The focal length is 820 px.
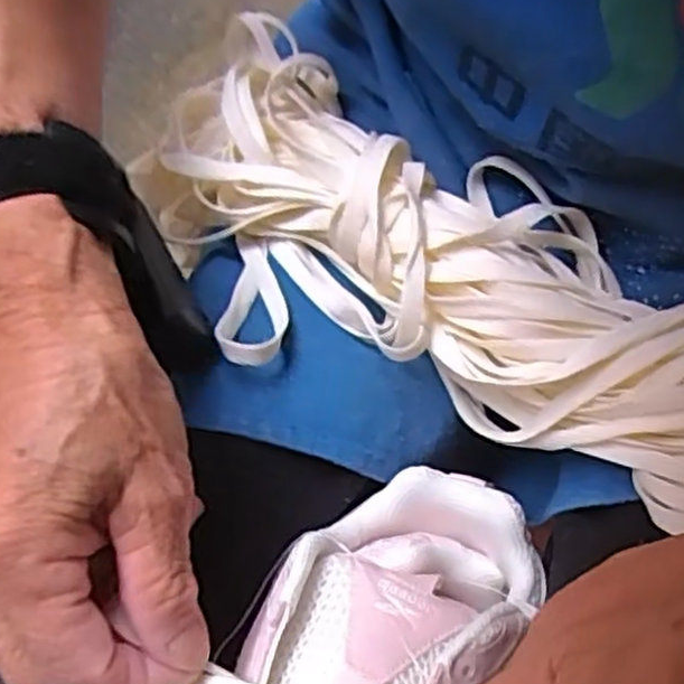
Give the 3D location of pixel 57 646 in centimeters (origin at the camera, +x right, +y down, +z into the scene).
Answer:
(-7.8, 8.5, 22.9)

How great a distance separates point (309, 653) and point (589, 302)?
0.169m

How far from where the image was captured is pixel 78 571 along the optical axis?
0.773 feet

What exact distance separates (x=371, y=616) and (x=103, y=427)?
0.105 metres

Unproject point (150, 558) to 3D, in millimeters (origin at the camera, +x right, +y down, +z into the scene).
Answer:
(-55, 64, 245)

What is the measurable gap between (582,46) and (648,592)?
178 mm

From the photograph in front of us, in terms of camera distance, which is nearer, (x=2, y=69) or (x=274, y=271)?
(x=2, y=69)

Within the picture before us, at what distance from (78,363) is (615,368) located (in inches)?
7.12

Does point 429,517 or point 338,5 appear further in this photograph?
point 338,5

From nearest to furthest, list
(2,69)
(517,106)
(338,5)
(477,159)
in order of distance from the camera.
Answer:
(2,69) → (517,106) → (477,159) → (338,5)

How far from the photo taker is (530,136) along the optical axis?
1.029 feet

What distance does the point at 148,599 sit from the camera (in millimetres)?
245

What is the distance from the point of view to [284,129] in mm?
359

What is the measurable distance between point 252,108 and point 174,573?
196mm

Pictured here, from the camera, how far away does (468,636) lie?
257 mm

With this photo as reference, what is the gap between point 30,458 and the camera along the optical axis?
0.770 feet

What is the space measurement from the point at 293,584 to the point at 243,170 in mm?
170

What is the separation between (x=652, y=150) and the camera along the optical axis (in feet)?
0.942

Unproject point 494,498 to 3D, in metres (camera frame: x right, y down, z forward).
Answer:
(0.061, 0.063, 0.319)

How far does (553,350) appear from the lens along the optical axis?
306 mm

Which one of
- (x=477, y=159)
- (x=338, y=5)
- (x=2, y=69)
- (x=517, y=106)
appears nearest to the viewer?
(x=2, y=69)

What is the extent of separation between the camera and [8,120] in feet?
0.897

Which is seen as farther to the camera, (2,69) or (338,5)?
(338,5)
